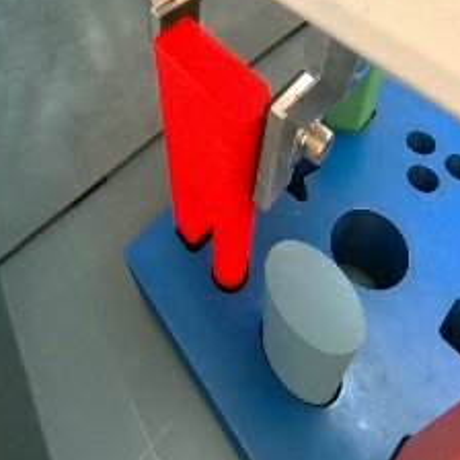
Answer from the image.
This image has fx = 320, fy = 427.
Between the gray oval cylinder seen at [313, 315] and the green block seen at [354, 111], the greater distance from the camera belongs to the green block.
